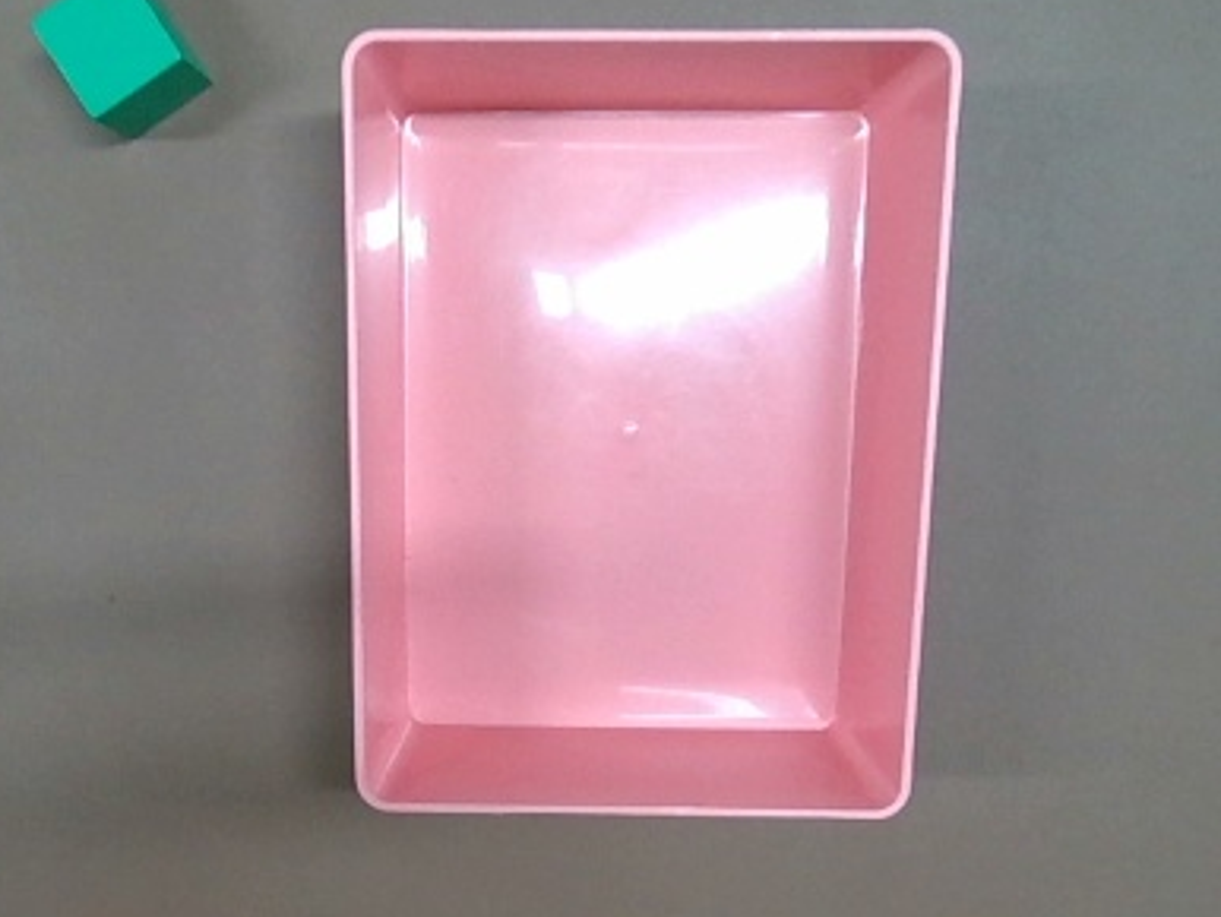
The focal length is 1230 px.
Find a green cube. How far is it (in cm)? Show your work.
Location: (128, 64)
Endpoints: (69, 87), (170, 16)
Size in pixels = sqrt((170 - 69)^2 + (87 - 16)^2) = 123 px
Real size ≈ 5.4 cm
Distance = focal length * real size / size in pixels = 1230 * 5.4 / 123 = 54.0 cm
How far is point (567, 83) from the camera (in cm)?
52.8
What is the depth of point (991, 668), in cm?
61.7
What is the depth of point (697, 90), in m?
0.54
